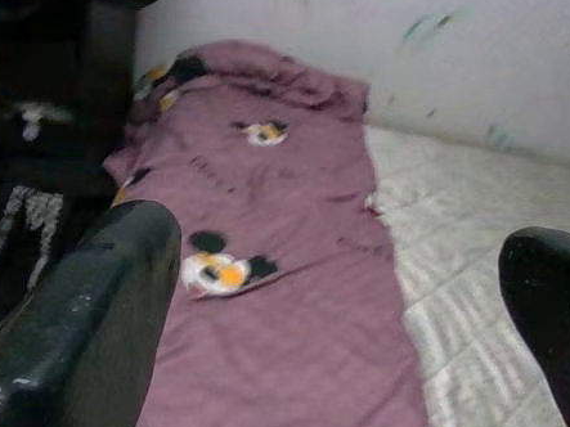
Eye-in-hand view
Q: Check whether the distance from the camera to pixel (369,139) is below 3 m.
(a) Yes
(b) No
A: (a) Yes
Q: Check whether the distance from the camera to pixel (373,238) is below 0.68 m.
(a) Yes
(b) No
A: (b) No
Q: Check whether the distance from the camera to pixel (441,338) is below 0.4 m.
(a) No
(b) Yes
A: (a) No
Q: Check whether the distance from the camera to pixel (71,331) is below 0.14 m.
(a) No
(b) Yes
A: (b) Yes
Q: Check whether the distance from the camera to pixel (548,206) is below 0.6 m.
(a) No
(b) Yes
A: (a) No
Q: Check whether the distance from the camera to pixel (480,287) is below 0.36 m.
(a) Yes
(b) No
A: (b) No
